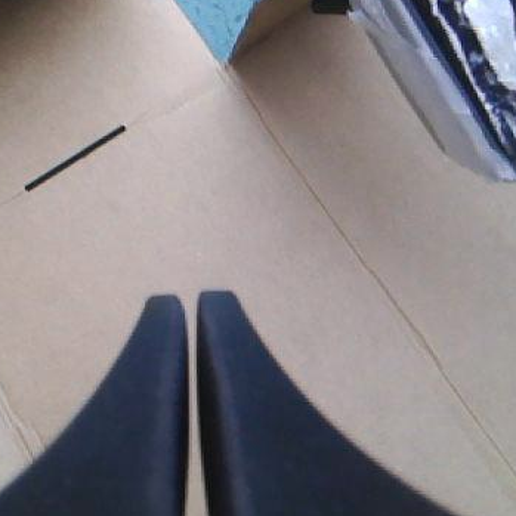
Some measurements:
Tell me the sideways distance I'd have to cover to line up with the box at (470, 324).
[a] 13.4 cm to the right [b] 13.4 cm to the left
a
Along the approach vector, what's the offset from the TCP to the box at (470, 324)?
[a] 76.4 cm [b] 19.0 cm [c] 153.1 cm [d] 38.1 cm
b
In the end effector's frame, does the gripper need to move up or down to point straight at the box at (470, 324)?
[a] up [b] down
b
